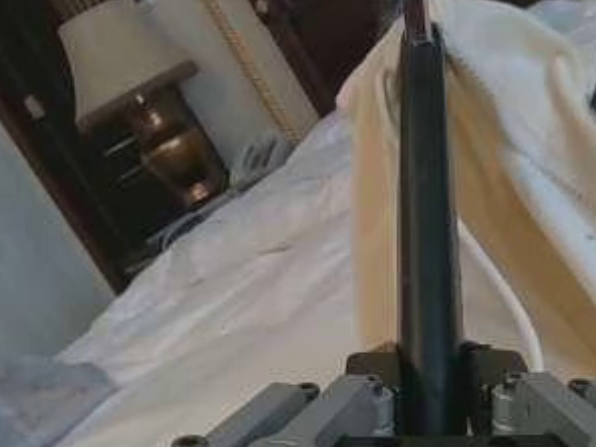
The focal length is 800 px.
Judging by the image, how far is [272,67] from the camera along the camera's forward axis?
2584mm

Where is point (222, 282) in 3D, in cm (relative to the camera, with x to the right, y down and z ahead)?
(-11.3, 9.0, 125.1)

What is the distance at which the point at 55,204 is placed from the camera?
150.33 inches

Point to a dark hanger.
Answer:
[423, 236]

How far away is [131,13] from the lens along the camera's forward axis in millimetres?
2593

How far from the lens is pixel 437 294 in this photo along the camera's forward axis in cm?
22.2

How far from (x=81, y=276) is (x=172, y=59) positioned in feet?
5.141

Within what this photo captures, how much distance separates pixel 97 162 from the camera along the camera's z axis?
148.85 inches

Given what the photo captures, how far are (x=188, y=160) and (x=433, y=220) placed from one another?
8.162 ft

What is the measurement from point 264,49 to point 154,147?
496mm

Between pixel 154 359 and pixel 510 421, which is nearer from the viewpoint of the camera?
pixel 510 421

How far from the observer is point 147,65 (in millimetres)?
2539

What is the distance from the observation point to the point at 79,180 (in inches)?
148.55

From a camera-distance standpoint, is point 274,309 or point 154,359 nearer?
point 274,309

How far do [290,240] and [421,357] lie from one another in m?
1.018

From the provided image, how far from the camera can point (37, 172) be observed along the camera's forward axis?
3772 millimetres

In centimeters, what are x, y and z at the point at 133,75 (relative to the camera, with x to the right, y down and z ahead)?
(-50.4, -46.3, 251.9)

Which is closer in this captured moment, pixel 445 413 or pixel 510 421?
pixel 510 421
